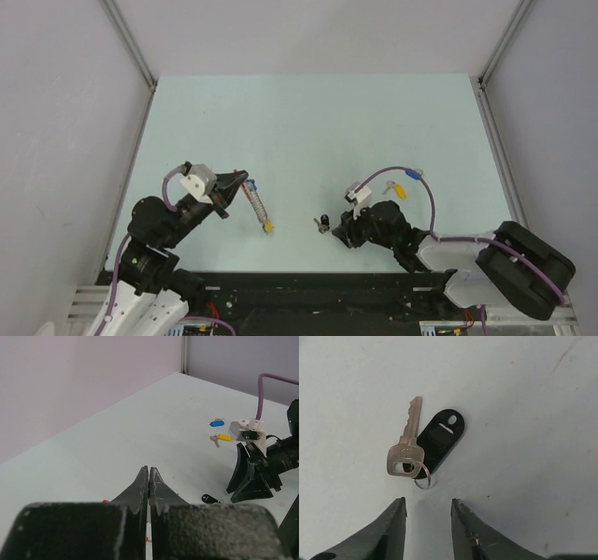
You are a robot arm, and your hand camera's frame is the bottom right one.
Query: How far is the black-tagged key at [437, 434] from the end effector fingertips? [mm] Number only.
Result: 47
